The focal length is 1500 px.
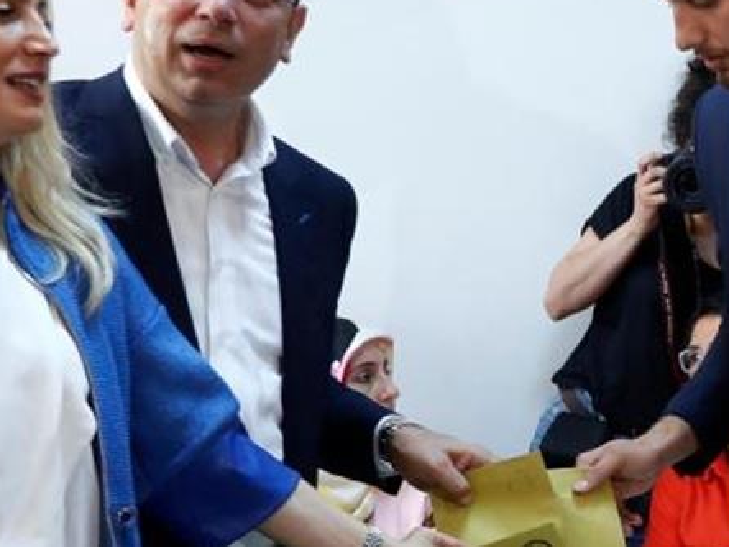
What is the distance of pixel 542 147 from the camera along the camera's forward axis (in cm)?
294

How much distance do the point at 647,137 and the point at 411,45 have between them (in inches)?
19.6

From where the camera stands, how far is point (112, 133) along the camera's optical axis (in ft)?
5.71

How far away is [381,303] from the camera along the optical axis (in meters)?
2.91

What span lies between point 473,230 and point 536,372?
0.30 meters

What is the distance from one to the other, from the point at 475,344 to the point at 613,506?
4.35ft

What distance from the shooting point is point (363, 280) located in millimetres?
2911

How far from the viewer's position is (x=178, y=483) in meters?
1.47

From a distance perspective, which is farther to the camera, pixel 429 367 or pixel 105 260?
pixel 429 367

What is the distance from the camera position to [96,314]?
135cm

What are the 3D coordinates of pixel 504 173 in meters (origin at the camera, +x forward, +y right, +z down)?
(2.93, 0.27, -0.19)

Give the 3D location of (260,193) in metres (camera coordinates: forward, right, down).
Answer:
(1.82, -0.12, -0.10)

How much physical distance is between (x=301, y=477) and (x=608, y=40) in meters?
1.54

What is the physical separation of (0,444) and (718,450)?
3.43ft

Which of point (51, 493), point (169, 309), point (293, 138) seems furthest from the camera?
point (293, 138)

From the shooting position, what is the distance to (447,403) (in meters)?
2.92

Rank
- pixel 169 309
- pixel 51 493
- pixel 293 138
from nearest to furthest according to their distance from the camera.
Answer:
1. pixel 51 493
2. pixel 169 309
3. pixel 293 138

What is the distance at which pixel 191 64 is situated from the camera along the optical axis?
5.71 feet

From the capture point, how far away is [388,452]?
1.88 m

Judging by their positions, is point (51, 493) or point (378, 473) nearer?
point (51, 493)

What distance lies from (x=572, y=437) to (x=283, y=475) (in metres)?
1.43

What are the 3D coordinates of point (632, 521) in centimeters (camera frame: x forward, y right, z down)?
(266, 48, 45)

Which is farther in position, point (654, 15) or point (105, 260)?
point (654, 15)
